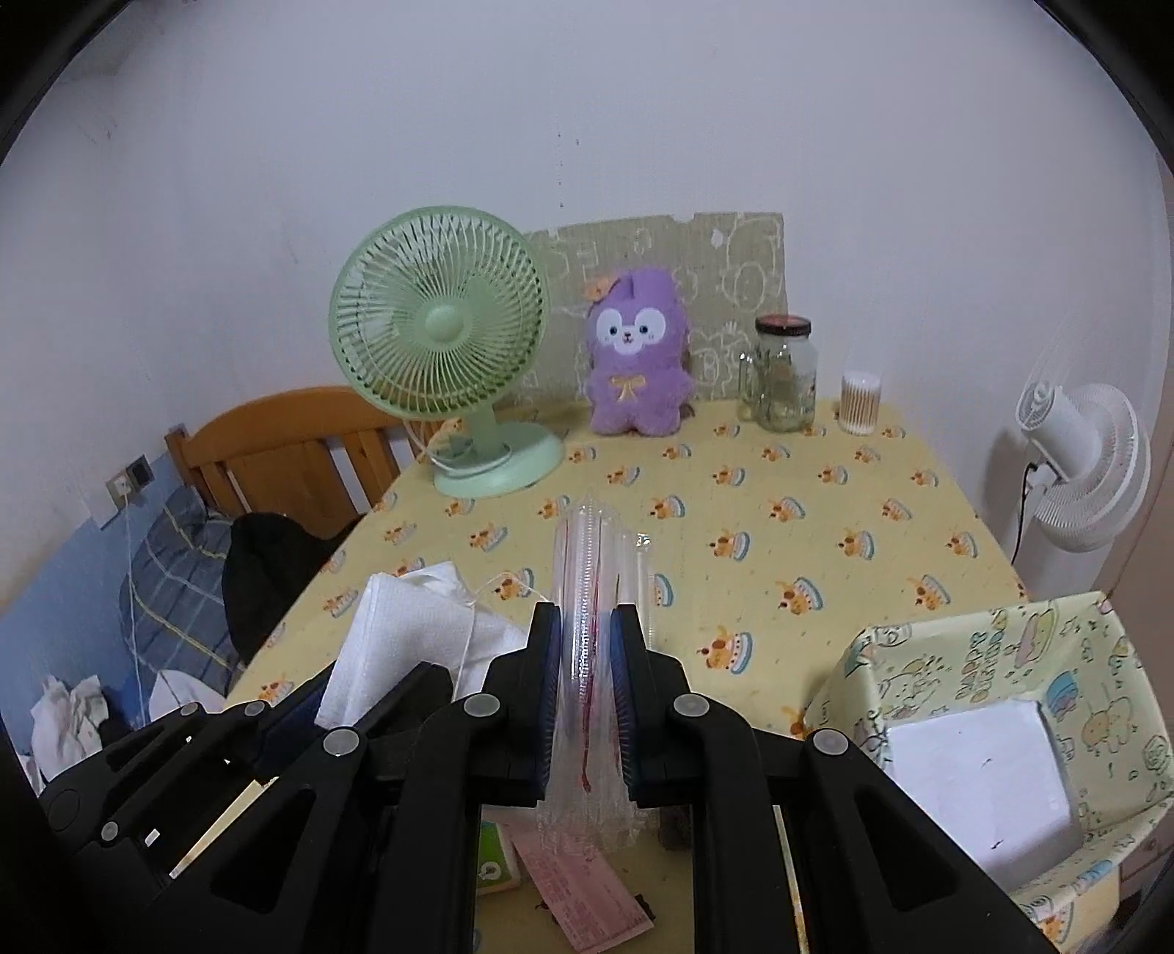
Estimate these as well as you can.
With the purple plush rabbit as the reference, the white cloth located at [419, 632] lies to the left in the picture.
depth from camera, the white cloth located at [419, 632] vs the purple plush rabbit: closer
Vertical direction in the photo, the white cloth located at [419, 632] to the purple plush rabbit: up.
